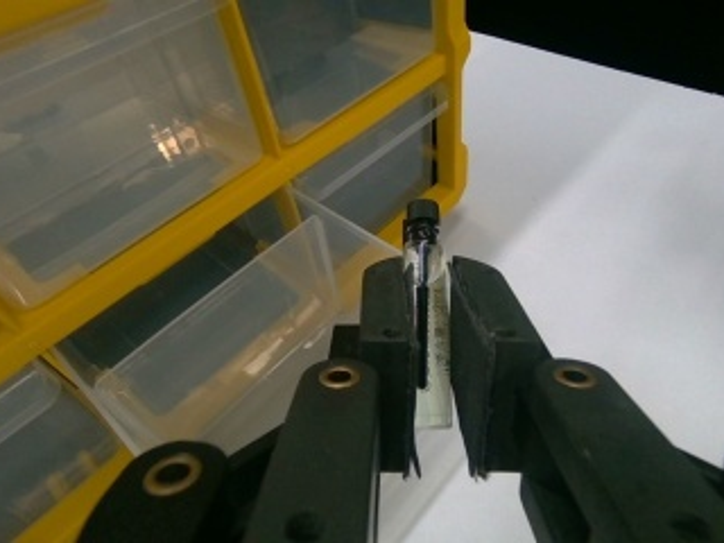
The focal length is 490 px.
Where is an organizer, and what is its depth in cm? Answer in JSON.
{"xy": [80, 125], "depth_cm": 16.2}
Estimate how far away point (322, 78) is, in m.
0.229
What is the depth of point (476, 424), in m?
0.083
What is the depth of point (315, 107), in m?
0.232
